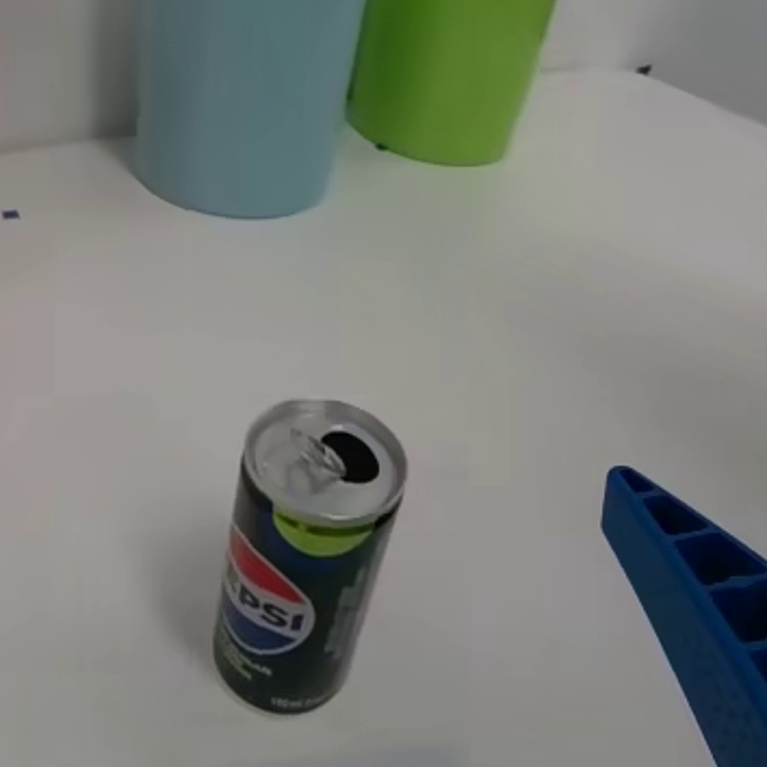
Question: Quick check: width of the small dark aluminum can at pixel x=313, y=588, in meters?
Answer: 0.049 meters

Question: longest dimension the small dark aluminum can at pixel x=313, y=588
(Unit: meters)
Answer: 0.111 meters

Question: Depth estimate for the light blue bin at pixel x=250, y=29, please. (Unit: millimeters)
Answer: 541 millimeters

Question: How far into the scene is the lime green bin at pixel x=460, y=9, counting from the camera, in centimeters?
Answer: 67.8 centimeters

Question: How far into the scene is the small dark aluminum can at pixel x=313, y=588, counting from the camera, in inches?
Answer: 10.3 inches

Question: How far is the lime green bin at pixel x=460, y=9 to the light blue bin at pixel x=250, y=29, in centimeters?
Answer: 21.8 centimeters

